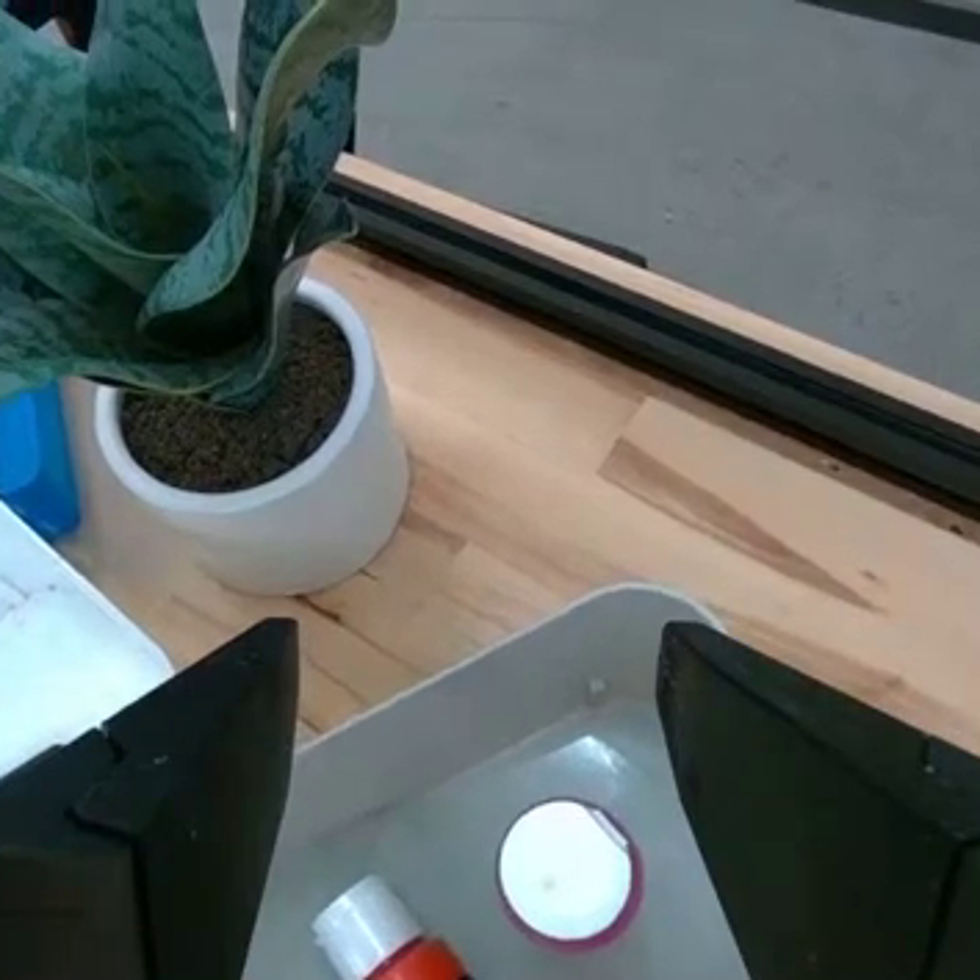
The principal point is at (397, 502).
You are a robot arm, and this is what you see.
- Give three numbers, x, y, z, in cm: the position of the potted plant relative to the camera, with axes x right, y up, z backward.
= (-6.5, 7.2, -22.9)
